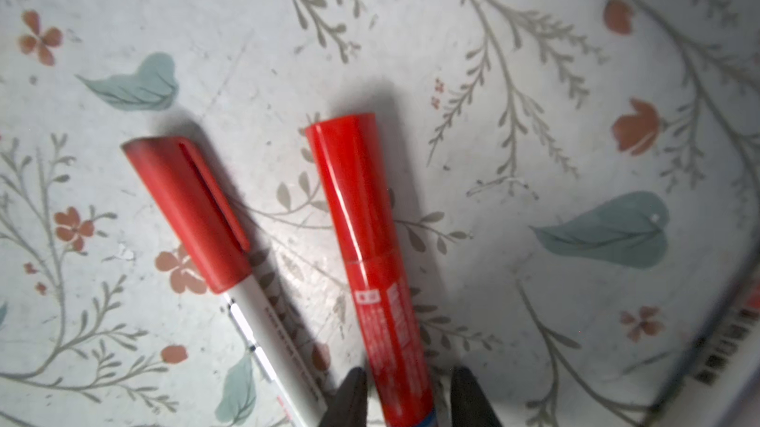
[request] how far left-right is the matte red clip cap @ (x=185, y=209) relative to the hand
Give it in centimetres.
[reply] left by 5.5 centimeters
[request] how much do i slide the jaws over and up or down so they're lined up on the fat red marker barrel @ (x=395, y=330)
Give it in centimetres.
[reply] left by 0.3 centimeters and up by 2.6 centimeters
[request] Work out how far the gripper fingertips are from the glossy red plastic cap @ (x=348, y=184). Give it in centimetres.
[reply] 6.1 centimeters
[request] Work out how far left or right the slim white pen @ (x=264, y=359) is from the claw. Give it in centimetres.
[reply] left by 3.9 centimeters
